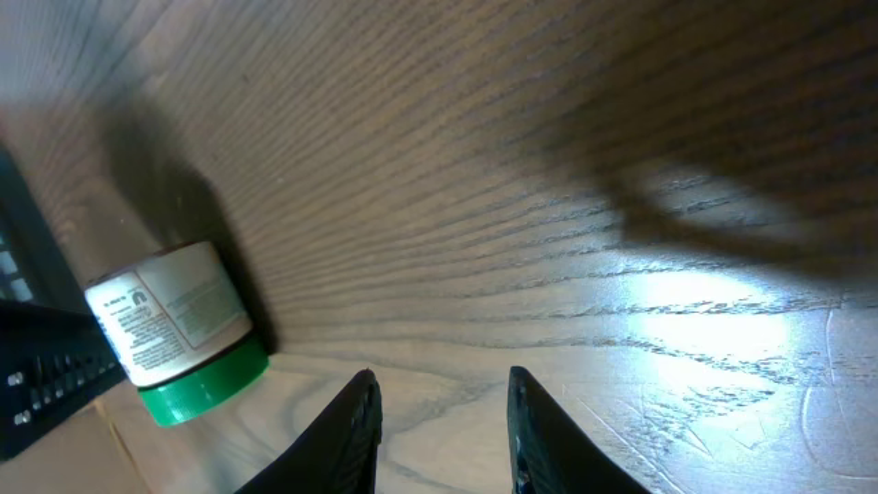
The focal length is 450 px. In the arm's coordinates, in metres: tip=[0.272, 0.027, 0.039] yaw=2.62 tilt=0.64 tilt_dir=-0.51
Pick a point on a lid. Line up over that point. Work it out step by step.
Lid: pixel (194, 393)
Where the gripper would land: (543, 298)
Offset right in the picture ≈ -0.164 m
Offset up in the picture ≈ -0.096 m
Picture right, in the arm's axes = (cos(yaw), sin(yaw)) = (cos(2.62), sin(2.62)) = (-0.867, 0.498)
Picture up, in the arm's axes = (-sin(yaw), cos(yaw)) = (-0.498, -0.867)
Move = offset right × picture right + offset up × picture up = -0.164 × (-0.867, 0.498) + (-0.096) × (-0.498, -0.867) = (0.190, 0.002) m
New position = tip + move = (0.272, 0.027) + (0.190, 0.002) = (0.462, 0.029) m
Distance to move = √(0.190² + 0.002²) = 0.190 m
Lined up before the move (within 0.02 m)? 0.190 ≥ 0.02, so no
